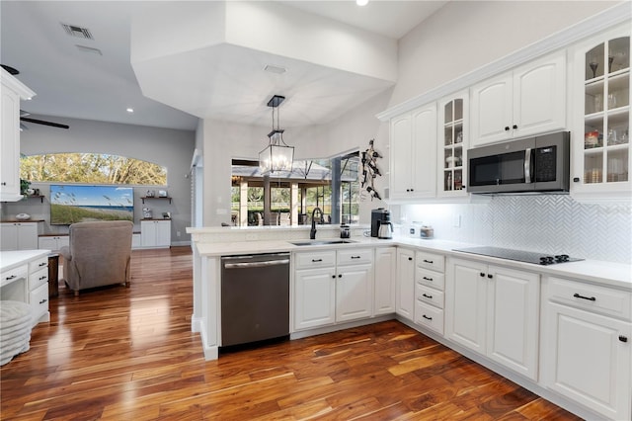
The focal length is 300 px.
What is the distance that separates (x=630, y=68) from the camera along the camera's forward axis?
5.70 feet

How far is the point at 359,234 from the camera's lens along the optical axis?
12.9 feet

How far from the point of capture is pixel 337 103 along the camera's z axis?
4723mm

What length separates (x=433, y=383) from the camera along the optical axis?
7.09 ft

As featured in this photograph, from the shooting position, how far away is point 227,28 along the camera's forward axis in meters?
2.93

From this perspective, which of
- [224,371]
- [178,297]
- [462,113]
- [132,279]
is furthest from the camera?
[132,279]

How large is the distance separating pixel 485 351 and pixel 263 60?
351 centimetres

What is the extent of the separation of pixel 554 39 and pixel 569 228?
138 cm

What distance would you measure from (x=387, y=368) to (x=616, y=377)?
1.35 m

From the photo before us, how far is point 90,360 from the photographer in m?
2.47

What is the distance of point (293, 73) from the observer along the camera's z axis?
363 cm

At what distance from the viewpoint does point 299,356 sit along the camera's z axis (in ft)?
8.39

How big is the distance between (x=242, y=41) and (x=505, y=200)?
9.84ft

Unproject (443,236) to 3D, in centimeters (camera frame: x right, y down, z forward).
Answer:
(147, 30, 340)

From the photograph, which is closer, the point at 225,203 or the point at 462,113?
the point at 462,113

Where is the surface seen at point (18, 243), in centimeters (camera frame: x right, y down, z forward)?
(-718, 80, 713)

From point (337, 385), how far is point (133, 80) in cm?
605

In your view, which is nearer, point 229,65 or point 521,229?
point 521,229

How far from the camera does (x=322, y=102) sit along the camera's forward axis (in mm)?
4680

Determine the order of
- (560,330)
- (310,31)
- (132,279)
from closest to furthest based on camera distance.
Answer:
(560,330) < (310,31) < (132,279)

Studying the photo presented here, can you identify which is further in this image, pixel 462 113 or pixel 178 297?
pixel 178 297

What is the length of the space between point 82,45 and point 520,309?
19.9 feet

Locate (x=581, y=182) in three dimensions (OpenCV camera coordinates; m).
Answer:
(1.75, -0.19, 1.95)
